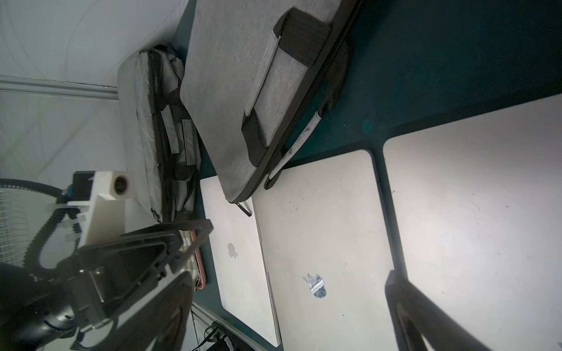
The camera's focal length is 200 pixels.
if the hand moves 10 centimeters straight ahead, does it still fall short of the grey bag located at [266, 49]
Yes.
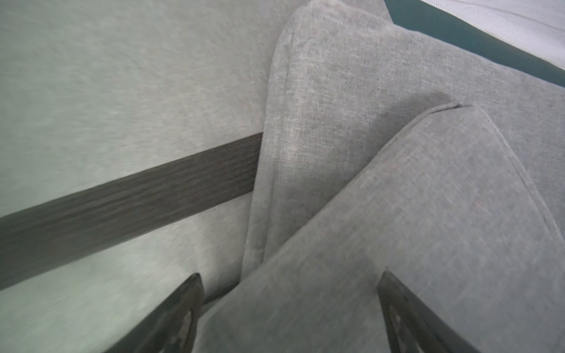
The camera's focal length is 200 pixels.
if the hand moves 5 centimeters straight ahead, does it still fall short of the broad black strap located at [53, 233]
No.
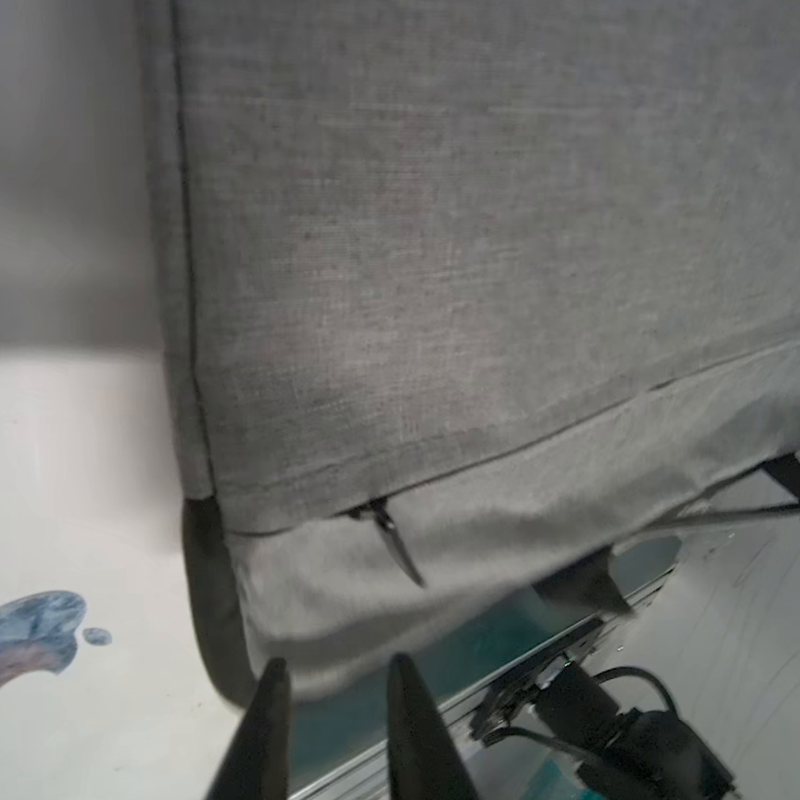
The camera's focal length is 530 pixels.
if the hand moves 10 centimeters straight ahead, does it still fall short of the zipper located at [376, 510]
No.
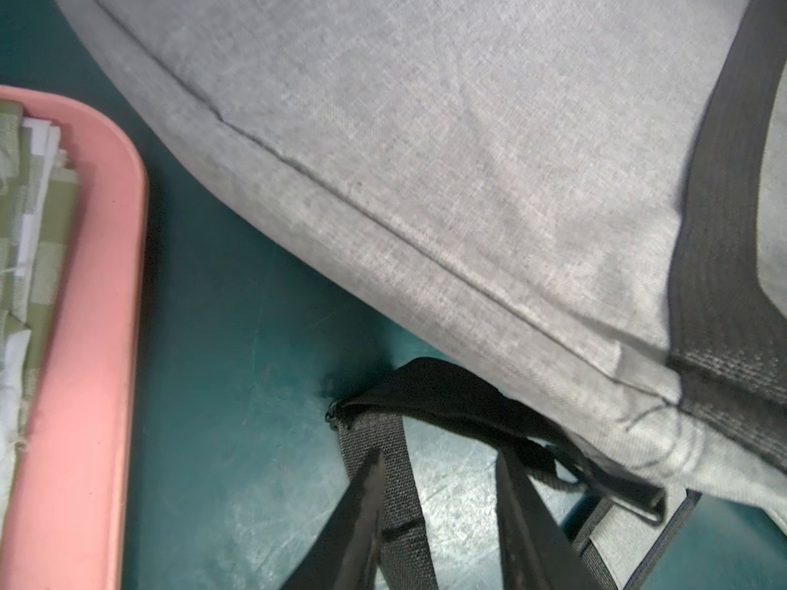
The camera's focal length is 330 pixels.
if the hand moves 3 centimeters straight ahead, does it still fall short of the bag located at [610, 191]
Yes.
